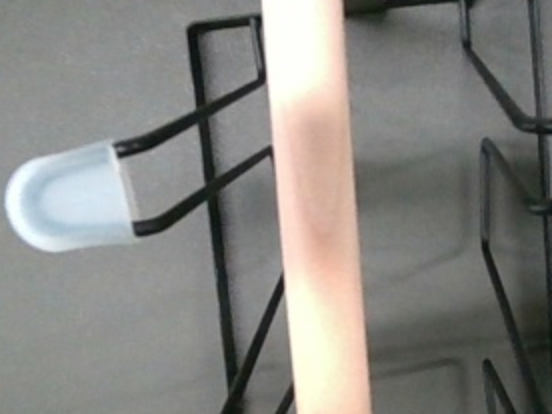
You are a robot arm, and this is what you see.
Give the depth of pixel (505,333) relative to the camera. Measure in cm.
30.3 cm
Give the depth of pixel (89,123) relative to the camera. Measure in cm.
32.0 cm
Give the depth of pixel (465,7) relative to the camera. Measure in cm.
28.7 cm
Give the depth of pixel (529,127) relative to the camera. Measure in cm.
26.7 cm
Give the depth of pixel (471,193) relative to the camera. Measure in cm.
29.8 cm
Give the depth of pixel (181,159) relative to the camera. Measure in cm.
31.6 cm
